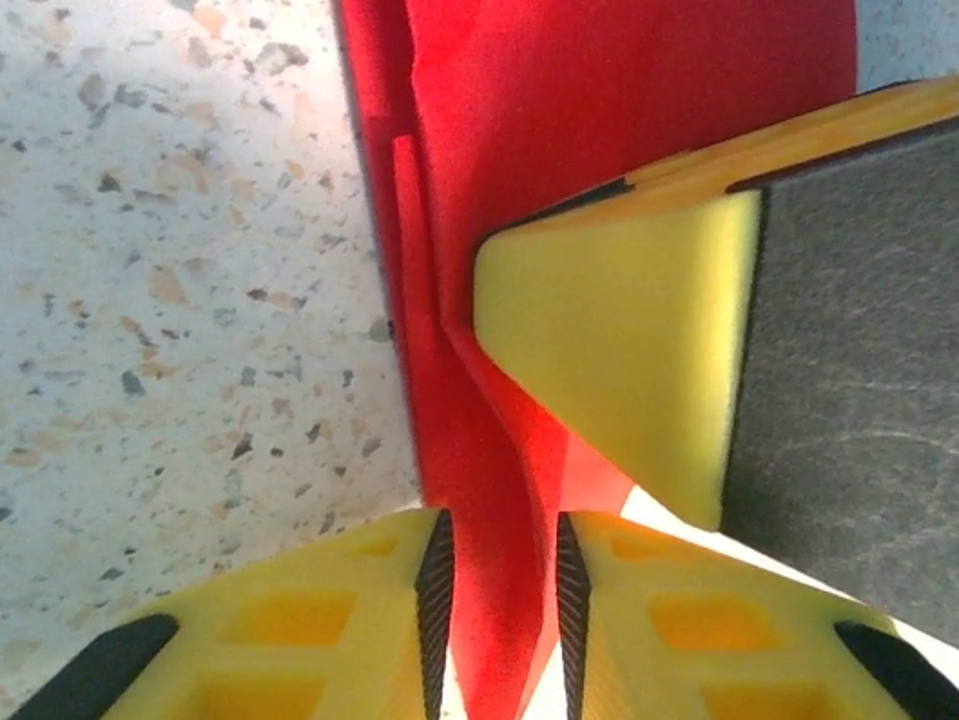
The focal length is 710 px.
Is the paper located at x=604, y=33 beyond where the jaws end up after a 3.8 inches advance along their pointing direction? no
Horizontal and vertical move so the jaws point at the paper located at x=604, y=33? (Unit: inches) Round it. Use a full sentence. Pointing the fingers straight at the paper located at x=604, y=33 calls for a shift of 1 inch to the right and 2 inches up.
